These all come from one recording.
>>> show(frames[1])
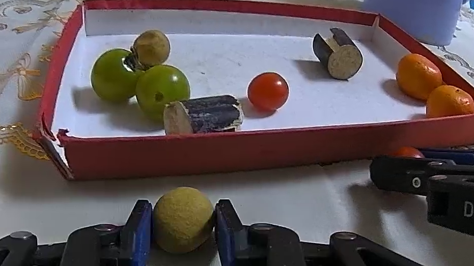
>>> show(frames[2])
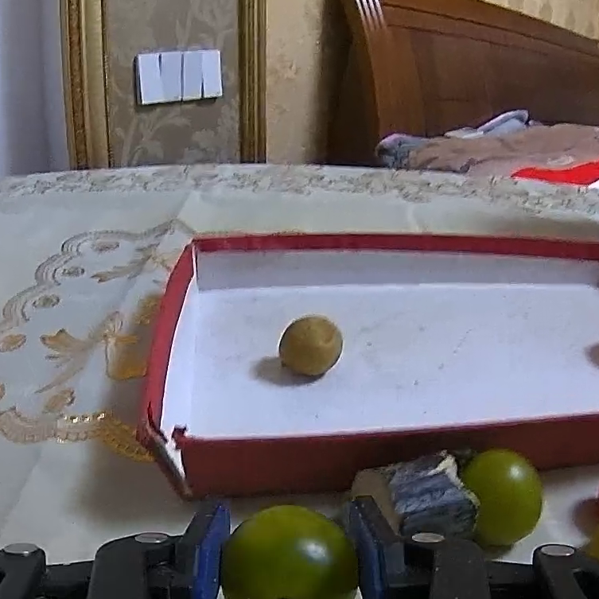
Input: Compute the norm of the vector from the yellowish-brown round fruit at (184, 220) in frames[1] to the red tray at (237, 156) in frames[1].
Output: 63 mm
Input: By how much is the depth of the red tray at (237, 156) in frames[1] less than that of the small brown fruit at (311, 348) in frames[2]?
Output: 88 mm
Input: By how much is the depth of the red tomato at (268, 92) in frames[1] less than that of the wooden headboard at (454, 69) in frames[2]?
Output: 1140 mm
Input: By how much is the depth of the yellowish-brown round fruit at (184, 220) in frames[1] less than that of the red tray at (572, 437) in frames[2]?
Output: 82 mm
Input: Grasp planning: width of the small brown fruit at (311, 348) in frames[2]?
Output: 29 mm
